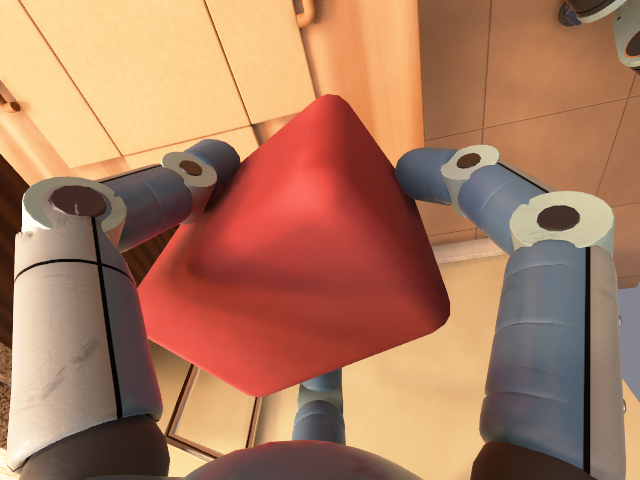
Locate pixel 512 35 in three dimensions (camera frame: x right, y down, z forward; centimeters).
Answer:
(53.8, -57.1, 89.9)

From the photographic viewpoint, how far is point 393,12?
229mm

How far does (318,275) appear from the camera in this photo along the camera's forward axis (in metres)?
0.074

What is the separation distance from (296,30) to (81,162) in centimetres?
23.7

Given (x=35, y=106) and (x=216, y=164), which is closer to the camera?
(x=216, y=164)

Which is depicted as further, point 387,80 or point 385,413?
point 385,413

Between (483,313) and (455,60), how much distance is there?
0.810 metres

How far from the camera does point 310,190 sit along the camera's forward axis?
63mm

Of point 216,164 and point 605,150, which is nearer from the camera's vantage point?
point 216,164

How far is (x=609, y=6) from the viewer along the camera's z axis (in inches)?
20.67

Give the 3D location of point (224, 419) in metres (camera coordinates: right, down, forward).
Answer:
(-0.307, 0.577, 1.035)

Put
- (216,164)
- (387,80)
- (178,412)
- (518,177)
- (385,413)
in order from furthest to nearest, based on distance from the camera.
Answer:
1. (385,413)
2. (178,412)
3. (387,80)
4. (216,164)
5. (518,177)

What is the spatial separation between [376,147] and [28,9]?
293mm

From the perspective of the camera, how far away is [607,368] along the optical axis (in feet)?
0.157

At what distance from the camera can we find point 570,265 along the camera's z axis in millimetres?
59

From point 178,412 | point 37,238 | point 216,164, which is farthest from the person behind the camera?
point 178,412

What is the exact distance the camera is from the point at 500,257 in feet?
4.168

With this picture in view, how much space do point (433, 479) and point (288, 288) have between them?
958 millimetres

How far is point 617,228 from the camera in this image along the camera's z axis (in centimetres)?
128.5

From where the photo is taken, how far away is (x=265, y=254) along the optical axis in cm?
7.1

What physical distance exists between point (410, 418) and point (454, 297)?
465 millimetres

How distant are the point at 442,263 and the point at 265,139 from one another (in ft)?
3.876

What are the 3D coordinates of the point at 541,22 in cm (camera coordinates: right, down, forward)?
(60.4, -59.3, 87.8)
